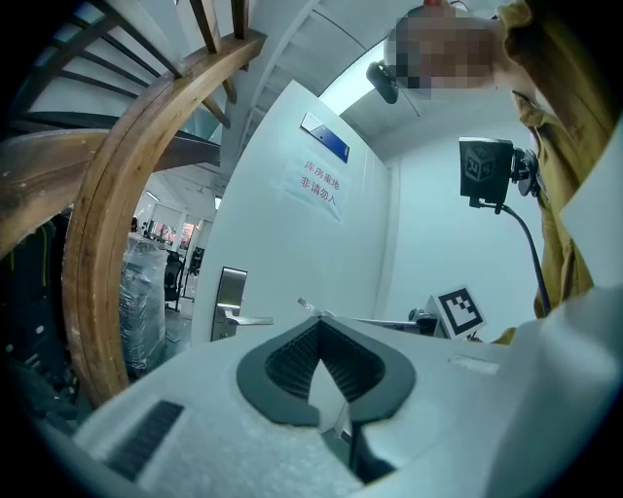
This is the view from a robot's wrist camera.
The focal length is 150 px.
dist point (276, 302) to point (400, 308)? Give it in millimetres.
678 millimetres.
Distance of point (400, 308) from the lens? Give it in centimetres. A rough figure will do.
71 centimetres.
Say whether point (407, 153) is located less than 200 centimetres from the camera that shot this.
Yes.
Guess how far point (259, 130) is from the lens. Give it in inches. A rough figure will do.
15 inches.
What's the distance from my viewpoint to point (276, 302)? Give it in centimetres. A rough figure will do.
44 centimetres.
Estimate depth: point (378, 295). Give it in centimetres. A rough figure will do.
84 centimetres.
